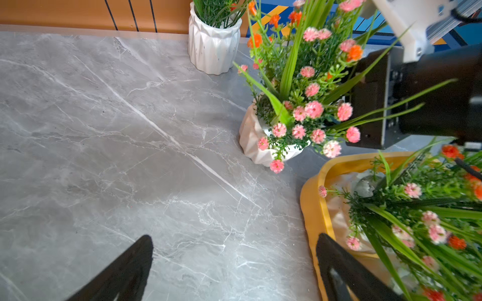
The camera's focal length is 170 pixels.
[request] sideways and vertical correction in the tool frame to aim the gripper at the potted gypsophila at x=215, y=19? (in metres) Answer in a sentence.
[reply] The sideways and vertical offset from the gripper's axis to the potted gypsophila at x=215, y=19 is 0.030 m left and 0.133 m up.
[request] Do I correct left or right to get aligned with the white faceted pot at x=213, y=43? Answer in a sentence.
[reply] Aligning the TCP with the white faceted pot at x=213, y=43 requires a shift to the left.
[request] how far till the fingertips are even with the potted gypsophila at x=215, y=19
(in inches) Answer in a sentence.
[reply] The approach depth from the fingertips to the potted gypsophila at x=215, y=19 is about 9.2 in.
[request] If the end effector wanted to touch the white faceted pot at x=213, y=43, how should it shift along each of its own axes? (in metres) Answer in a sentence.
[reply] In the end effector's own frame, reaching the white faceted pot at x=213, y=43 takes a move of 0.035 m left, 0.105 m up and 0.245 m forward.
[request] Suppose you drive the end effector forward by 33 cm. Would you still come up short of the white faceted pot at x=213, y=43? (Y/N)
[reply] N
